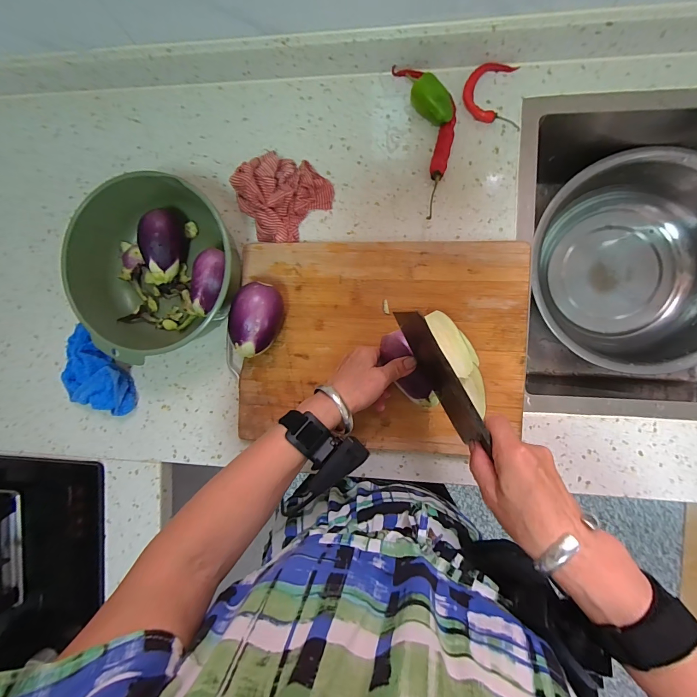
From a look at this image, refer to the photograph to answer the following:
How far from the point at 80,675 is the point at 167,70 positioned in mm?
660

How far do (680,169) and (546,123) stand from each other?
23.7 cm

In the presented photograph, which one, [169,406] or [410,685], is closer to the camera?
[410,685]

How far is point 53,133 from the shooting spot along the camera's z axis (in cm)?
53.4

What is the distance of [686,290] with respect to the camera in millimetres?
584

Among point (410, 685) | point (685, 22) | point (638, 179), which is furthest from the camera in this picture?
point (638, 179)

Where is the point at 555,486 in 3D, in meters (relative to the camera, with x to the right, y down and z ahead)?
(0.164, 0.109, 0.263)

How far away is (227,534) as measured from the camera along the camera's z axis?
0.295 meters

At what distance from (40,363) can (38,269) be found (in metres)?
0.154

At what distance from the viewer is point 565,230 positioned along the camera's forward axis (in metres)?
0.598

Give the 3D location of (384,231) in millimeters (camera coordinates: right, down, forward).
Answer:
(51, -168, 479)

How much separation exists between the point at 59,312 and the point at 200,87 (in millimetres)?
419

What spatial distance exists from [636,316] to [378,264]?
49.9 cm

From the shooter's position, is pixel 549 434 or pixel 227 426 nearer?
pixel 549 434

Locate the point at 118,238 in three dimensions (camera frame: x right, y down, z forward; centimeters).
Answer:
(-34.3, -16.4, 49.8)

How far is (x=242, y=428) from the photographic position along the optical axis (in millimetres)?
494

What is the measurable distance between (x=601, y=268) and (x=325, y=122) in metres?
0.545

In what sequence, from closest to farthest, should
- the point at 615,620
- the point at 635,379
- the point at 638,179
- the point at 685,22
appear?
the point at 615,620 → the point at 685,22 → the point at 638,179 → the point at 635,379

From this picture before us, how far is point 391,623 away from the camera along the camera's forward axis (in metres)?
0.234

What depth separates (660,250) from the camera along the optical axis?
58.5 cm

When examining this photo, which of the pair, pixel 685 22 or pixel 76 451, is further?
pixel 76 451

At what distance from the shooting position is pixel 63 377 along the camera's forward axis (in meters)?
0.522

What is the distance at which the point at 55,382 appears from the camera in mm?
556
